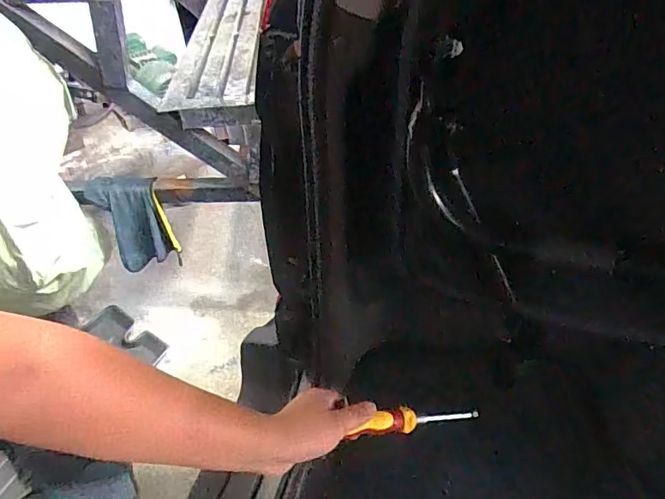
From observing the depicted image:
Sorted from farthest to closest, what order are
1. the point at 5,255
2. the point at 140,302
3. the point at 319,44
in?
the point at 140,302, the point at 5,255, the point at 319,44

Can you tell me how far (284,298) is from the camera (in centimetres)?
71.5

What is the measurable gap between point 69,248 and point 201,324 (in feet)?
1.825

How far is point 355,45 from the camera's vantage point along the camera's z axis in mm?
396

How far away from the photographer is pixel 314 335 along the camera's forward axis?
2.374ft

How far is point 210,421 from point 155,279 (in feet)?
4.556

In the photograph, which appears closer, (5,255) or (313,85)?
(313,85)

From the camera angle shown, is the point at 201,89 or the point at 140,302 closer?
the point at 201,89

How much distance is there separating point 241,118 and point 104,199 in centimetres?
45.8

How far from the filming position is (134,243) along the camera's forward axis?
53.38 inches

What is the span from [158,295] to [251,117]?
859 millimetres

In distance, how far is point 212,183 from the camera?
1.263 m

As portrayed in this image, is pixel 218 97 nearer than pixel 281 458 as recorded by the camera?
No

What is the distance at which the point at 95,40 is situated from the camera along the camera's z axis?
101.0cm

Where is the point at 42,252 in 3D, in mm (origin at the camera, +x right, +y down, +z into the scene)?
(-622, 5, 1060)

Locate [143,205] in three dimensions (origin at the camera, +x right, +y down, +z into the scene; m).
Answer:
(-0.501, -0.118, 1.309)

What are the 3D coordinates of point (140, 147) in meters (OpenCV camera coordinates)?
(-0.699, -0.371, 1.791)

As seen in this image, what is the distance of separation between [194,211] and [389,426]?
63.22 inches

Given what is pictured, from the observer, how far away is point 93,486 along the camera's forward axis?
121.1 centimetres

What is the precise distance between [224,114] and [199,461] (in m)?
0.820

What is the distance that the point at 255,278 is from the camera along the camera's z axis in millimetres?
1795

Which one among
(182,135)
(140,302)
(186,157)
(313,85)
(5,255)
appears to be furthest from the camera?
(186,157)

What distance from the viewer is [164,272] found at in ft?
5.807
